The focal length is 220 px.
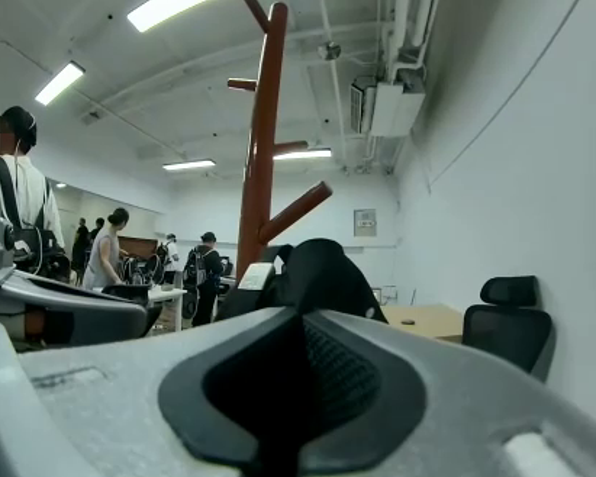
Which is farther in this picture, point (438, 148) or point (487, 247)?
point (438, 148)

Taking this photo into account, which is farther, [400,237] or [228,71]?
[400,237]

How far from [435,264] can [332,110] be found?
278.7 centimetres

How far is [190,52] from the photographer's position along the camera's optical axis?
2.015 meters

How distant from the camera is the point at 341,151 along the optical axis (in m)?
4.145

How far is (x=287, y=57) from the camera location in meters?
2.022

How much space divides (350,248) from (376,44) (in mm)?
3713

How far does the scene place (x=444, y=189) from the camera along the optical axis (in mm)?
2162

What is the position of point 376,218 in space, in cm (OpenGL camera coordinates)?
(168.5, 40.6, -455.9)

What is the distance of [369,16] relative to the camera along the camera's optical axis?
152.2 centimetres

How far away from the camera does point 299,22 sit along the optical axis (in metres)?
1.653

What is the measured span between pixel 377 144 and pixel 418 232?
182.6 cm

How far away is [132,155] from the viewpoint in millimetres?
4390

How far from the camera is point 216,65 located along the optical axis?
223.0cm

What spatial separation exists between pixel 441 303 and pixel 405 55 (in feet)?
8.469

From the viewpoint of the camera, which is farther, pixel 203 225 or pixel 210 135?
pixel 203 225

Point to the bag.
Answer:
(321, 276)

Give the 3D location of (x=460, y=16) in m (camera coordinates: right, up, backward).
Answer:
(1.461, 1.866, -1.031)

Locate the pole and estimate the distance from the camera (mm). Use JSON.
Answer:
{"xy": [264, 145], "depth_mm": 231}
